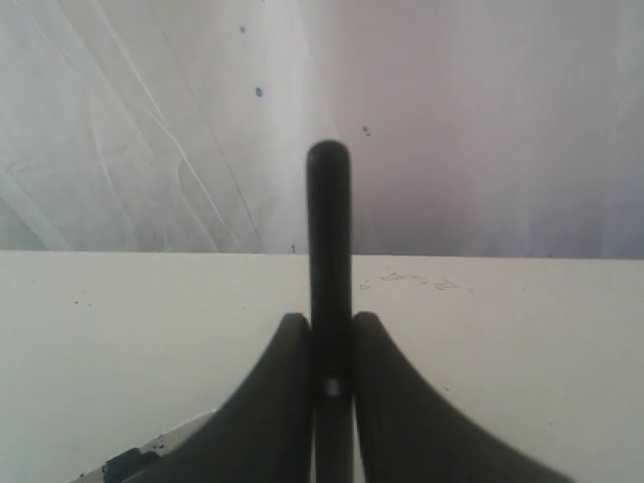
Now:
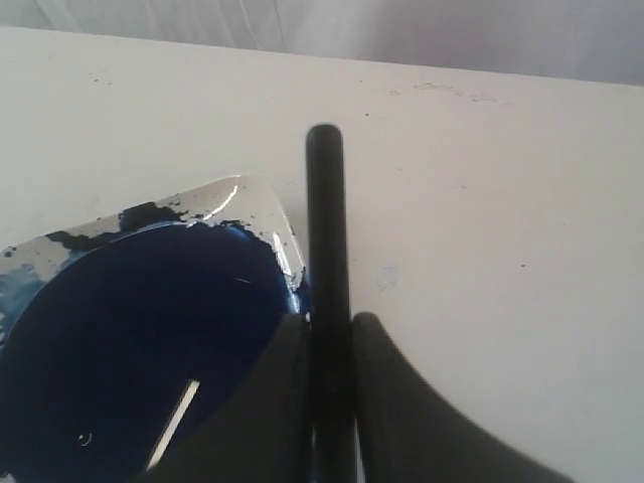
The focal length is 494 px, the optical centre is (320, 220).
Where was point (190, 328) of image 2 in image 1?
out of view
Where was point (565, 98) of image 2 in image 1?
[523, 279]
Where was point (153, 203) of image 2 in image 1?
[137, 449]
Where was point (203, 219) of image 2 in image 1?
hidden
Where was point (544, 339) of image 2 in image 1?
out of view
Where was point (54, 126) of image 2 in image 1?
[35, 359]
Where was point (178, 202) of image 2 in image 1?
[162, 445]
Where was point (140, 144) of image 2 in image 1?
[121, 371]
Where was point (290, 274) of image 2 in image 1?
out of view
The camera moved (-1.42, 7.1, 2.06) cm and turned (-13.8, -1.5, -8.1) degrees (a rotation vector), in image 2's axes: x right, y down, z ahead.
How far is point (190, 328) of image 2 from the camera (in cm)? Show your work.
Match in image 1: out of view, so can't triangulate
Depth by eye ≈ 33.3 cm
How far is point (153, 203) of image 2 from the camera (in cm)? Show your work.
Match in image 1: (137, 449)
Lens distortion: small
With the camera's turn undone = (137, 449) rotated by (13.8, 1.5, 8.1) degrees = (144, 291)
Parallax in y = 291 - 203 = 88 px
Pixels from centre = 291 - 220 = 71 px
Depth = (focal length · move down - pixels from centre · move ahead) / parallax = (494 · 7.1 - 71 · 2.06) / 88 = (3507.4 - 146.26) / 88 = 3361.14 / 88 = 38.2 cm
